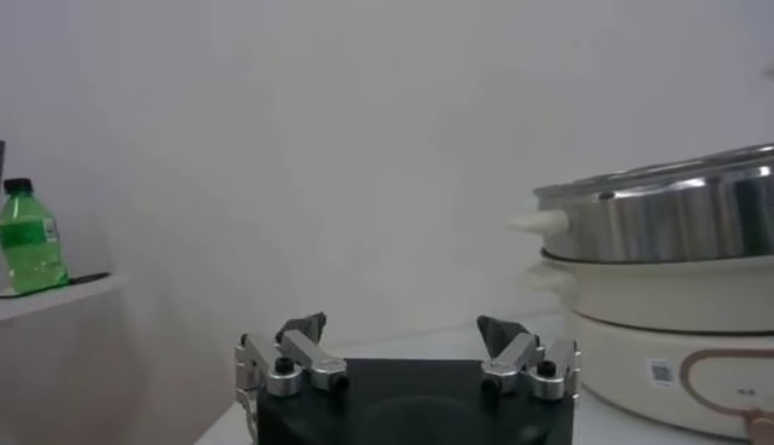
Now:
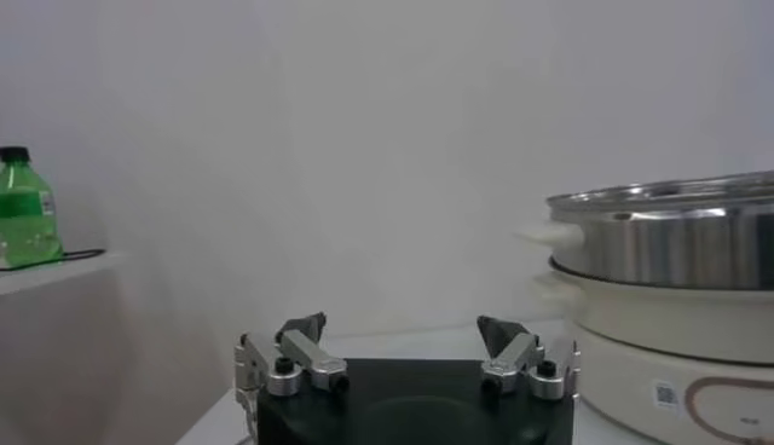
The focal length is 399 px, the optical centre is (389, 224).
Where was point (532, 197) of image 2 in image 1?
[526, 189]
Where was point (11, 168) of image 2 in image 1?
[15, 199]
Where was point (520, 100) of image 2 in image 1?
[505, 95]
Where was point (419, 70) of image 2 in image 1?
[403, 73]
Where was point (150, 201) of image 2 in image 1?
[151, 222]
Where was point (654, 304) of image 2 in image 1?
[644, 281]
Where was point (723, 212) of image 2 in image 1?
[703, 181]
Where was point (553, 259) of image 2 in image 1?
[544, 249]
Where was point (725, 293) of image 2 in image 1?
[710, 263]
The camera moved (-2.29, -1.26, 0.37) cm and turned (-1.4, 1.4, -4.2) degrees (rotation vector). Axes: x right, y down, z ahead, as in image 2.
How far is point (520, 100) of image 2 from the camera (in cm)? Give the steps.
Same point in image 1: (505, 95)
Lens distortion: small
Corrected for the turn = (505, 95) rotated by (1.4, -1.4, 4.2) degrees = (505, 94)
Parallax in x = 505 − 520 = -15 px
Pixels from centre = 505 − 389 = 116 px
Depth = (focal length × move right − pixels from centre × move ahead) / parallax = (399 × (-2.29) − 116 × 0.37) / (-15) = (-913.71 − 42.92) / (-15) = -956.63 / (-15) = 63.8 cm
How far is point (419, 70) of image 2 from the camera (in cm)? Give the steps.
Same point in image 1: (403, 73)
Lens distortion: small
Corrected for the turn = (403, 73) rotated by (1.4, -1.4, 4.2) degrees = (405, 63)
Parallax in x = 405 − 419 = -14 px
Pixels from centre = 405 − 389 = 16 px
Depth = (focal length × move right − pixels from centre × move ahead) / parallax = (399 × (-2.29) − 16 × 0.37) / (-14) = (-913.71 − 5.92) / (-14) = -919.63 / (-14) = 65.7 cm
